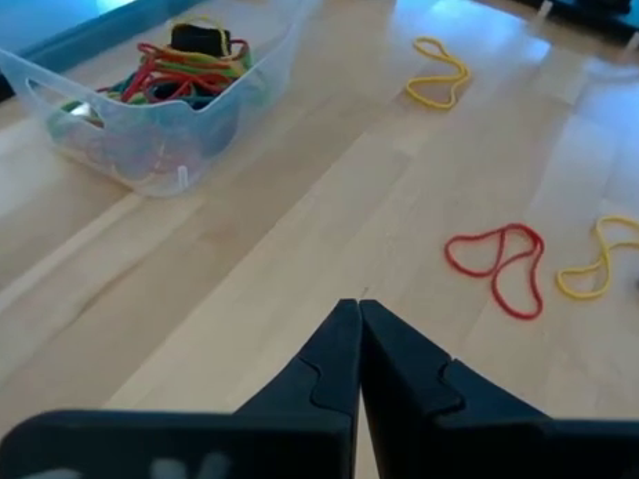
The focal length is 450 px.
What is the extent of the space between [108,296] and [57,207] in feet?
0.259

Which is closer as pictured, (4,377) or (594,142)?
(4,377)

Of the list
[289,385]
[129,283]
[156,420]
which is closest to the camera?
[156,420]

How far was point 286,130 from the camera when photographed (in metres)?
0.357

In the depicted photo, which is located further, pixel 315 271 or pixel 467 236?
pixel 467 236

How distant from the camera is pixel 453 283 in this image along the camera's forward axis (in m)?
0.287

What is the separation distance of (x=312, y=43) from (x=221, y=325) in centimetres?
31.6

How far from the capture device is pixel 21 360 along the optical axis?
0.720 feet

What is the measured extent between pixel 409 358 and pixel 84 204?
27.3 cm

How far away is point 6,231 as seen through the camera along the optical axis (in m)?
0.265

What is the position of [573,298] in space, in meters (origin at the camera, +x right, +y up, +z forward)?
(0.163, -0.038, 0.292)

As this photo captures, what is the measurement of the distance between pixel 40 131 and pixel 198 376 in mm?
225

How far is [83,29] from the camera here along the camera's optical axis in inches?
14.98

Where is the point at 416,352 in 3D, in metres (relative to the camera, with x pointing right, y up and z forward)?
(0.016, -0.019, 0.076)

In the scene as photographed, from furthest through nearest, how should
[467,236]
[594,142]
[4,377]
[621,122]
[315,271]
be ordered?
[621,122] → [594,142] → [467,236] → [315,271] → [4,377]

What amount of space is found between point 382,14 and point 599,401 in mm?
430

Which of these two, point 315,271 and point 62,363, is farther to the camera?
point 315,271

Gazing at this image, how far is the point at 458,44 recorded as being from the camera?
0.480 m

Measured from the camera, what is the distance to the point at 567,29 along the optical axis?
53.9 cm

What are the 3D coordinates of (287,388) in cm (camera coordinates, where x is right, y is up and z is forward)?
(-0.5, -2.1, 6.3)

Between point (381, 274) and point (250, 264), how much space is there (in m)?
0.082

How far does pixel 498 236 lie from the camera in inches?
12.49

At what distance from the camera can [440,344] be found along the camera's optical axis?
25.9cm
